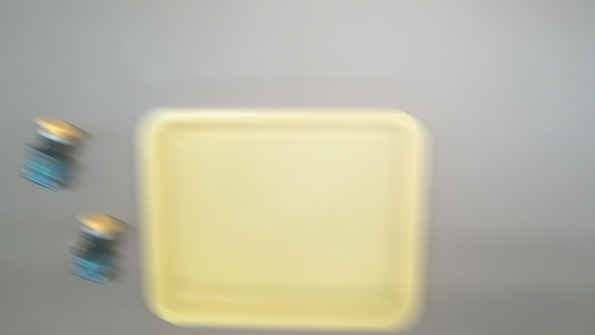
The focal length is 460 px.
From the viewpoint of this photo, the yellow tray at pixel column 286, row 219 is 0.569 m away.
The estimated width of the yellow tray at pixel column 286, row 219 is 0.334 m.
